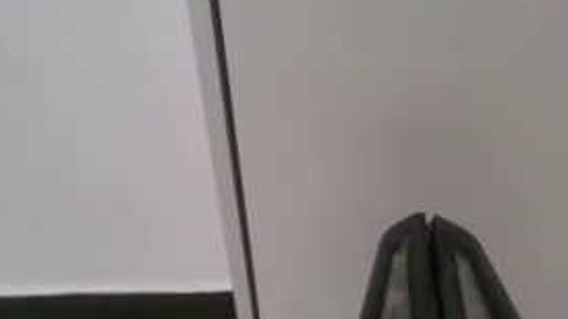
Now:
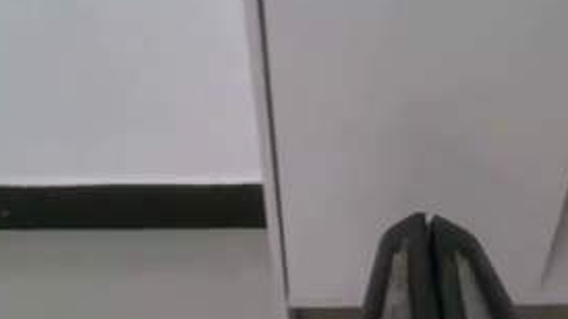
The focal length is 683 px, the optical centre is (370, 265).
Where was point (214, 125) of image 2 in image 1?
[190, 229]
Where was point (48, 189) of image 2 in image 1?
out of view
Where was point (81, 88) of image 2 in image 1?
[32, 191]
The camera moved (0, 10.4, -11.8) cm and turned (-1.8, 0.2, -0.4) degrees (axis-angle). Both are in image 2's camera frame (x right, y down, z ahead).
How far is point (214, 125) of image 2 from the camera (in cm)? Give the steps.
In image 1: (190, 229)
Lens distortion: small
With the camera's turn undone = (190, 229) rotated by (1.8, -0.2, 0.4) degrees = (187, 206)
Parallax in y = 206 - 125 = 81 px
Pixels from centre = 206 - 265 = -59 px
Depth = (focal length × move down - pixels from centre × move ahead) / parallax = (683 × 10.4 - (-59) × (-11.8)) / 81 = (7103.2 - 696.2) / 81 = 6407 / 81 = 79.1 cm
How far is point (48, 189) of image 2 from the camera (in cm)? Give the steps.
In image 1: out of view, so can't triangulate
Depth ≈ 83.2 cm
